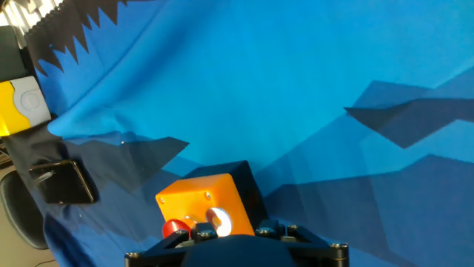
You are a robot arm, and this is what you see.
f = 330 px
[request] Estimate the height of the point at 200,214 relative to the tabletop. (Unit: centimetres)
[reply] ~6.4 cm.
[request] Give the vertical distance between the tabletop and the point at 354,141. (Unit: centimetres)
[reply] ~0.0 cm.
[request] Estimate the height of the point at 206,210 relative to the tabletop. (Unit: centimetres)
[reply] ~6.4 cm.
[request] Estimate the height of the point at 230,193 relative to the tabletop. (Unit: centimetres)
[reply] ~4.2 cm.
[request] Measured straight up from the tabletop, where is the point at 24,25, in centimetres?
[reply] ~0.0 cm.
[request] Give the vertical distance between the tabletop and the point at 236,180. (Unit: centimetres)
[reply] ~2.4 cm.
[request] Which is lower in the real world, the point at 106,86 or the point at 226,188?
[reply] The point at 106,86.
